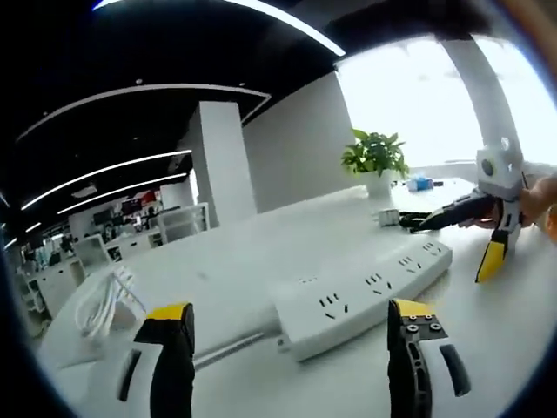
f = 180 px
Q: What's the extra depth of the leafy potted plant at column 376, row 161 beyond the long white power strip at column 361, row 300 (mm)?
A: 650
